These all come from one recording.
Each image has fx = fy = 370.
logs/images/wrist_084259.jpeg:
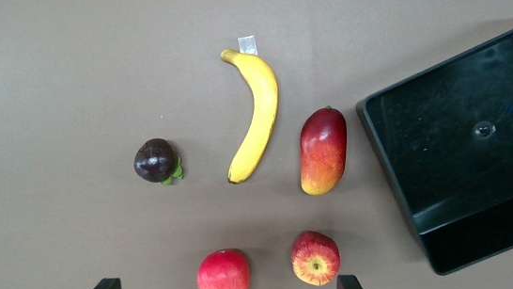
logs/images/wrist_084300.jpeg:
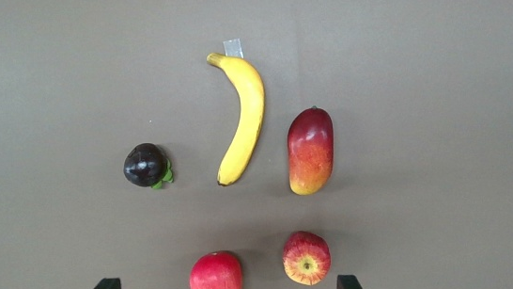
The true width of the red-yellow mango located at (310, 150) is 6.1 centimetres.
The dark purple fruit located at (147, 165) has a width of 5.8 centimetres.
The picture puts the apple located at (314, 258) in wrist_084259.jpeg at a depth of 49.5 centimetres.
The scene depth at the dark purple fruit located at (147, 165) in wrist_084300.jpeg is 50.2 centimetres.
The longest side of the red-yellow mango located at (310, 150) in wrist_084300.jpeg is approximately 11.5 centimetres.
